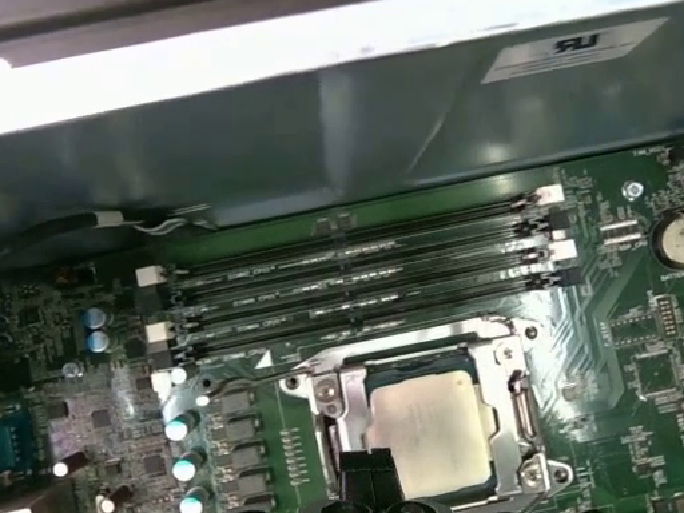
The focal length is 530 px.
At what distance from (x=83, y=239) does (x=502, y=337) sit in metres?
0.155

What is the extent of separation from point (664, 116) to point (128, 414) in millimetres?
219

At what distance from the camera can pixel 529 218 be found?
20.1 centimetres

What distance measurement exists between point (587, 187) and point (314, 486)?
158mm

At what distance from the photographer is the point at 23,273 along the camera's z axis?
0.668 feet

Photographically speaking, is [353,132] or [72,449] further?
[72,449]

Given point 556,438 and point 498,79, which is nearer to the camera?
point 498,79

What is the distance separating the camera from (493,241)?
0.205 m

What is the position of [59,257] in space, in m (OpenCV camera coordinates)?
(-0.105, 0.000, 0.196)

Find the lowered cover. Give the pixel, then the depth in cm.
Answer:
[496,366], 19.8 cm

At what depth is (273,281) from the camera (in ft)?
0.668

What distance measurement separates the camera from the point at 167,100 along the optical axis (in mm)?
59

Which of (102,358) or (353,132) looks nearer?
(353,132)

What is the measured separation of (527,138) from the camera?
0.166m

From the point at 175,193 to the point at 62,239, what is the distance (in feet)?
0.155

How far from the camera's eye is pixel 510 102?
12.5 cm

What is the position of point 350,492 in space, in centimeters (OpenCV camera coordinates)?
(0.2, 5.8, 12.8)

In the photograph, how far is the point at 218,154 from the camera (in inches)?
4.96
